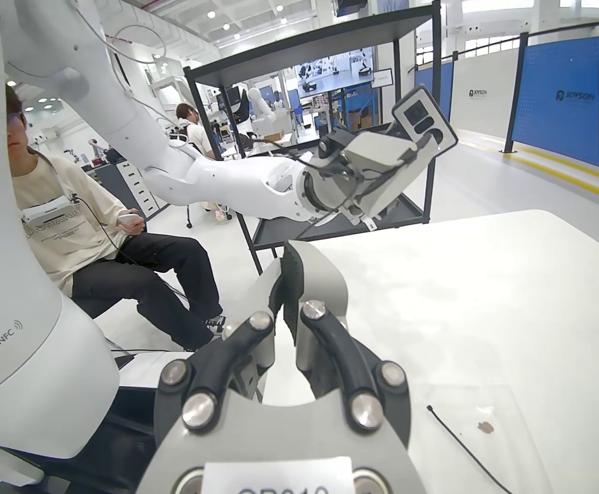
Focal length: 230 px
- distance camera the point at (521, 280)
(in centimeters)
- 33.1 centimeters
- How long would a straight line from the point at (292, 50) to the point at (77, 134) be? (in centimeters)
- 240.8 centimeters
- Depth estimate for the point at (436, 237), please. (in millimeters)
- 447 millimeters
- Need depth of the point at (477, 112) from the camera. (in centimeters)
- 150.9 centimeters
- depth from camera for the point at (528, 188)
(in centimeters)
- 116.7 centimeters
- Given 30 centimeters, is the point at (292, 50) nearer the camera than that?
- no
